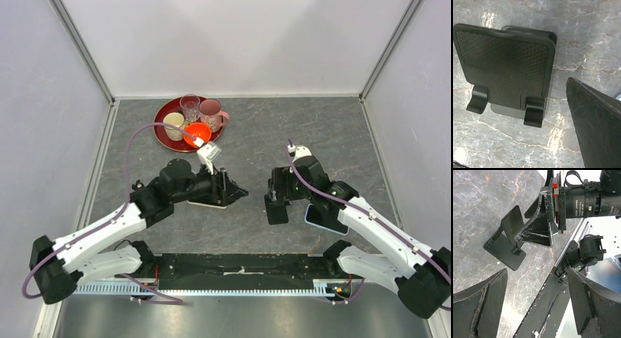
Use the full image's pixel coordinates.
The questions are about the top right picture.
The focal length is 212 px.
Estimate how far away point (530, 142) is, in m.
0.278
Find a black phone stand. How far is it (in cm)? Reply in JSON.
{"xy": [504, 66], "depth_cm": 14.7}
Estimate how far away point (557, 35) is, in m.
0.256
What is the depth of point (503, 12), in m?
0.268
